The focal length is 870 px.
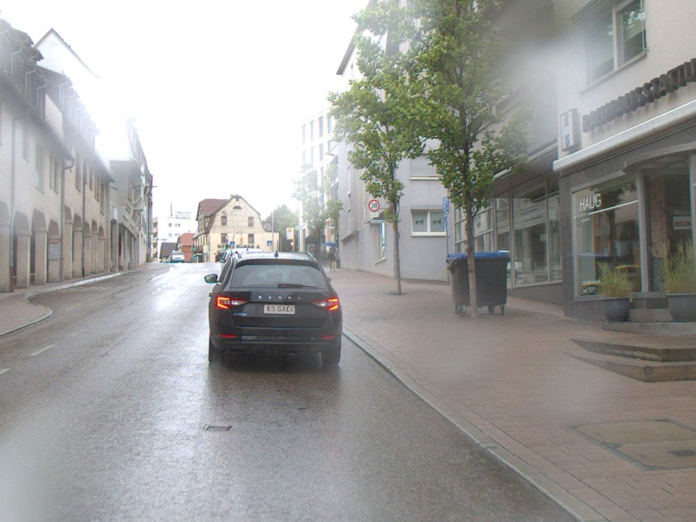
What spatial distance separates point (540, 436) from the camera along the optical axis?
7177 mm

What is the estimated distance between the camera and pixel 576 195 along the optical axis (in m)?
17.8

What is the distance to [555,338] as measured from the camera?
13.7m

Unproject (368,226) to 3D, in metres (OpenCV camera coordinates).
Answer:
(1.23, -2.01, 53.00)

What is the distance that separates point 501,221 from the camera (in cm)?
2721

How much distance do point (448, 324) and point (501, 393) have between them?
25.3ft

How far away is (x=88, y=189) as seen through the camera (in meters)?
50.6

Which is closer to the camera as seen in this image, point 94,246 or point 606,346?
point 606,346

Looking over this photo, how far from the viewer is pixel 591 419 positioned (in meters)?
7.74

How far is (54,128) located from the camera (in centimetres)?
4183

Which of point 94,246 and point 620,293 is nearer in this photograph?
point 620,293

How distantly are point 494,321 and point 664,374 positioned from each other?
7356 mm

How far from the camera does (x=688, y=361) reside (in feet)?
33.6

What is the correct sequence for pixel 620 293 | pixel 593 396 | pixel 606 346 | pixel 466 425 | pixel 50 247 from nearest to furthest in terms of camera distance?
pixel 466 425 < pixel 593 396 < pixel 606 346 < pixel 620 293 < pixel 50 247

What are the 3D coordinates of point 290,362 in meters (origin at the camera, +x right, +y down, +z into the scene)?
(-0.70, 1.18, 10.63)

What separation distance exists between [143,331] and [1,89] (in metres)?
16.6

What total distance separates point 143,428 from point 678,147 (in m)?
9.61

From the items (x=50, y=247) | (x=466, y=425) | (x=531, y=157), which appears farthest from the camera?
(x=50, y=247)

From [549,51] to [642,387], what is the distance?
11.1 metres

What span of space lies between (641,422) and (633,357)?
3.94 meters

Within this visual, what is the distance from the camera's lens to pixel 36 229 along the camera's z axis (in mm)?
37660

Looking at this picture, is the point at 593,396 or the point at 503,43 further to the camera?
the point at 503,43

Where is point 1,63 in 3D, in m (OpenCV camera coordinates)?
(-11.01, -5.99, 27.09)
